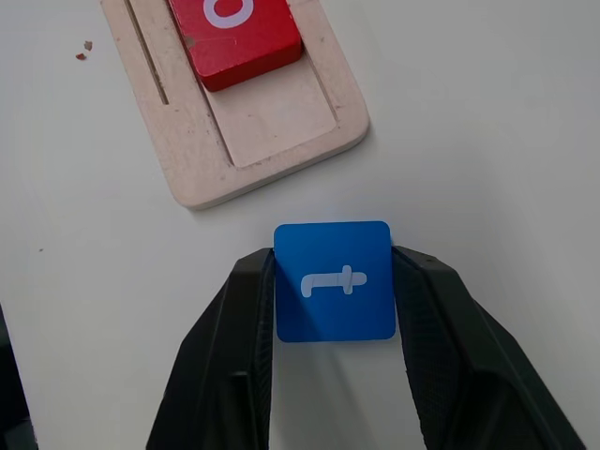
The depth at the long pale-wood tray near (x=280, y=141) is 11.5 cm.
The depth at the spot at (x=534, y=238) is 11.5 cm.
The depth at the spot at (x=51, y=412) is 11.2 cm.
The depth at the spot at (x=352, y=395) is 11.0 cm.
The depth at the spot at (x=187, y=176) is 11.5 cm.
The depth at the spot at (x=262, y=275) is 8.0 cm.
Seen from the camera, the spot at (x=171, y=118) lies at a depth of 11.6 cm.
